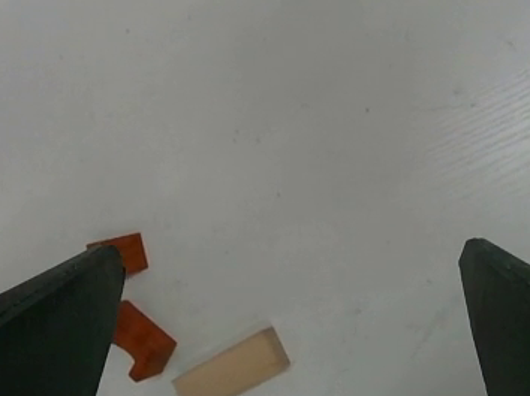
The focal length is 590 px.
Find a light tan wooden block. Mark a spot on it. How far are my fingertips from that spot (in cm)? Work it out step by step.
Where the fingertips would meet: at (290, 253), depth ≈ 14.9 cm
Light tan wooden block: at (253, 360), depth ≈ 40.5 cm
Forward = object depth - fingertip depth = 40.5 - 14.9 = 25.6 cm
Right of the fingertips ≈ -3.4 cm
Down from the fingertips ≈ 10.7 cm
Total distance = √(forward² + right² + down²) = √(25.6² + (-3.4)² + 10.7²) = 28.0 cm
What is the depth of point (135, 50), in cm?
48.2
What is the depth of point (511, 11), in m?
0.36
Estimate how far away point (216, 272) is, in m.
0.44
